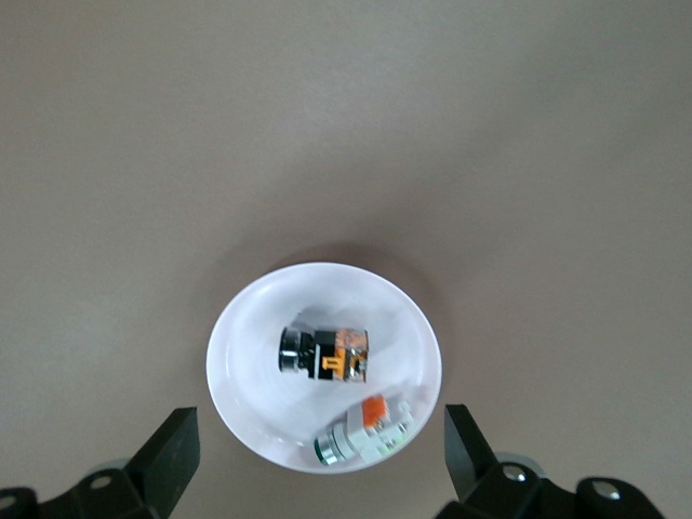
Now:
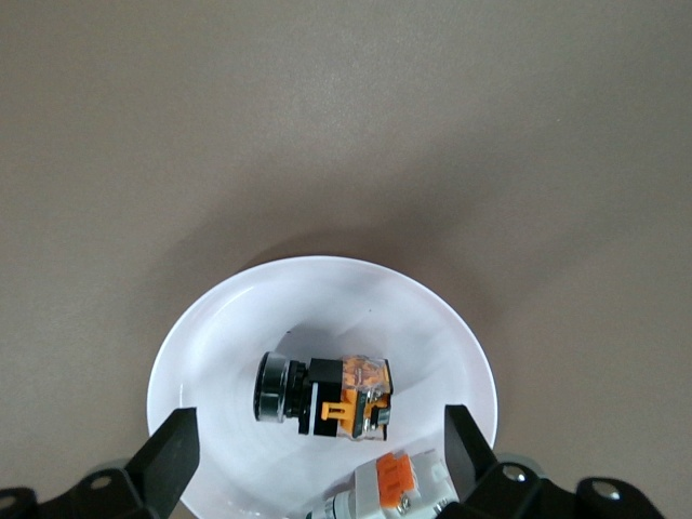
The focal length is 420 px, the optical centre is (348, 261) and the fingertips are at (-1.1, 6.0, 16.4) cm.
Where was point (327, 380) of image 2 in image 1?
[325, 342]
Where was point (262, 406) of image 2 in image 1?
[283, 361]
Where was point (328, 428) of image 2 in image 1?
[327, 374]
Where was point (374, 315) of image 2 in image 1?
[357, 300]
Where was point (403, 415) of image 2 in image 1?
[380, 368]
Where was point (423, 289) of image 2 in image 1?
[389, 283]
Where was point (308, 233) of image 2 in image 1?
[311, 246]
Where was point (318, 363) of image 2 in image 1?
[320, 334]
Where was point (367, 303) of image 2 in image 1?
[352, 292]
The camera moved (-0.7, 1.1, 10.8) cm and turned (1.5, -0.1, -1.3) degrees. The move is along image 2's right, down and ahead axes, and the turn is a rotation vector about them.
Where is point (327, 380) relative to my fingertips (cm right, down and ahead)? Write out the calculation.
Same point in image 1: (325, 342)
Lens distortion: small
Corrected for the turn = (325, 342) rotated by (-1.5, 0.1, 1.3) degrees = (324, 353)
Shift in y = 353 - 380 = -27 px
Pixels from centre = 353 - 261 = 92 px
Depth = (focal length * move down - pixels from centre * move ahead) / shift = (420 * 1.1 - 92 * 10.8) / (-27) = (462 - 993.6) / (-27) = -531.6 / (-27) = 19.7 cm
Right of the camera = (x - centre x) * depth / focal length = (327 - 348) * 19.7 / 420 = -1.0 cm
Down from the camera = (y - centre y) * depth / focal length = (380 - 261) * 19.7 / 420 = 5.6 cm
From the fingertips = (right, down, depth) - fingertips = (-1.0, 5.6, 19.7) - (-1.1, 6.0, 16.4) = (0.1, -0.4, 3.3) cm
Between the fingers? no
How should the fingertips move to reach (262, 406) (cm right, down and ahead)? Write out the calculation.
Same point in image 1: (283, 361)
Lens distortion: small
Corrected for the turn = (283, 361) rotated by (-1.5, 0.1, 1.3) degrees = (281, 371)
Shift in y = 371 - 406 = -35 px
Pixels from centre = 371 - 261 = 110 px
Depth = (focal length * move down - pixels from centre * move ahead) / shift = (420 * 1.1 - 110 * 10.8) / (-35) = (462 - 1188) / (-35) = -726 / (-35) = 20.7 cm
Right of the camera = (x - centre x) * depth / focal length = (262 - 348) * 20.7 / 420 = -4.2 cm
Down from the camera = (y - centre y) * depth / focal length = (406 - 261) * 20.7 / 420 = 7.1 cm
From the fingertips = (right, down, depth) - fingertips = (-4.2, 7.1, 20.7) - (-1.1, 6.0, 16.4) = (-3.1, 1.1, 4.3) cm
Between the fingers? no
